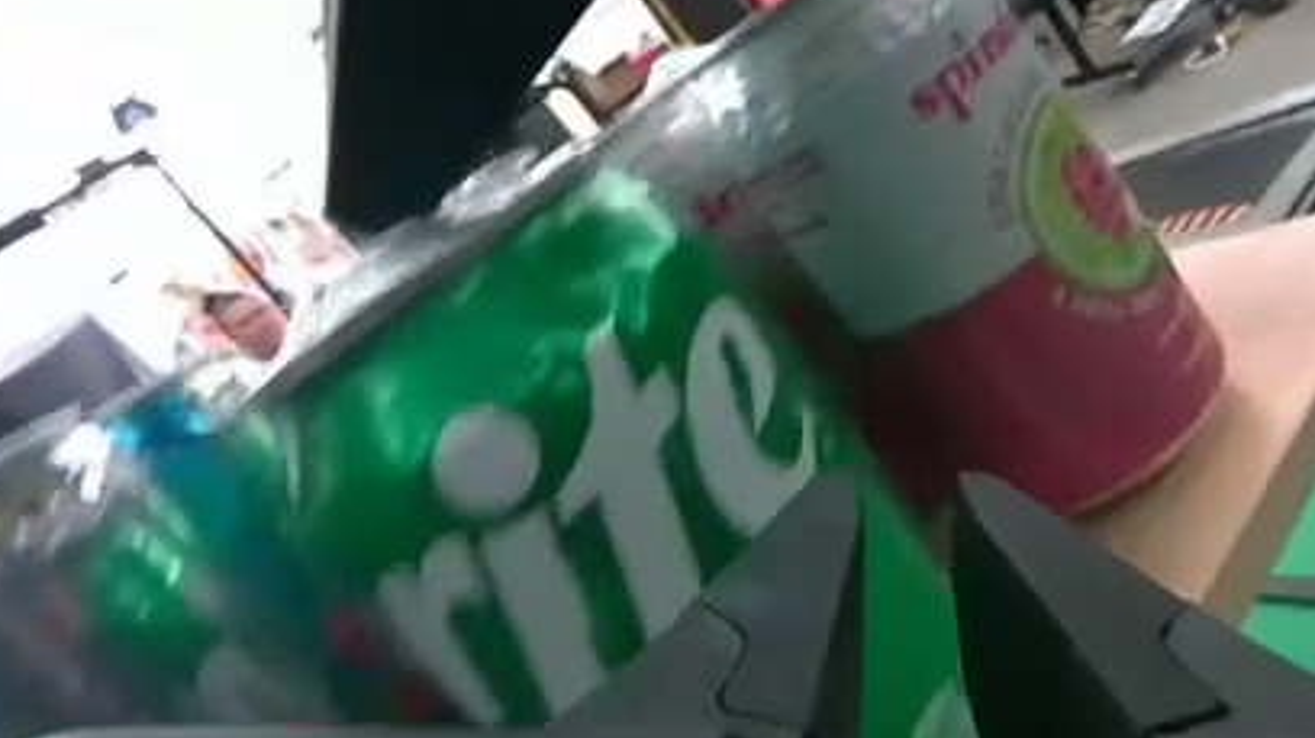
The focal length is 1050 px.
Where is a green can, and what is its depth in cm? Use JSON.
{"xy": [539, 430], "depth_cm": 11.9}
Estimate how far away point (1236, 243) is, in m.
0.278
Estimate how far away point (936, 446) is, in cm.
21.5
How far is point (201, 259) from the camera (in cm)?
357.2
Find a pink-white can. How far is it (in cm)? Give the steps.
Position in the image: (891, 175)
Opposite edges: (762, 15), (1120, 488)
Size in pixels = √((1120 − 762)² + (488 − 15)²) = 593 px
Actual size ≈ 11.5 cm
Depth = focal length × actual size / size in pixels = 1050 × 11.5 / 593 = 20.4 cm
